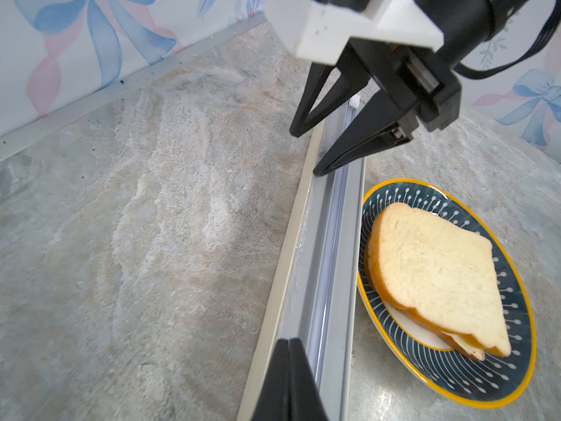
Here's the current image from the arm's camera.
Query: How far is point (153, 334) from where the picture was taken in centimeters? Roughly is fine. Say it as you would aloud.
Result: Seventeen centimetres.
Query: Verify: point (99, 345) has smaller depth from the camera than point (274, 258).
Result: Yep.
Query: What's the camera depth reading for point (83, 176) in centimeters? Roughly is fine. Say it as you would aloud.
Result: Twenty-one centimetres.
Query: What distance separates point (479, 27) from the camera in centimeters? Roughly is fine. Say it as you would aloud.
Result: Twelve centimetres.
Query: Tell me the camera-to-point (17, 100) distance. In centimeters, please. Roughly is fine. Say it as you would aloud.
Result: Twenty-three centimetres.
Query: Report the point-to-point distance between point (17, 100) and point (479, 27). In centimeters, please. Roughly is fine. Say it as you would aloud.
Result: Thirty-six centimetres.
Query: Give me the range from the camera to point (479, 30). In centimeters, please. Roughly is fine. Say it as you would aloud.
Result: Thirteen centimetres.
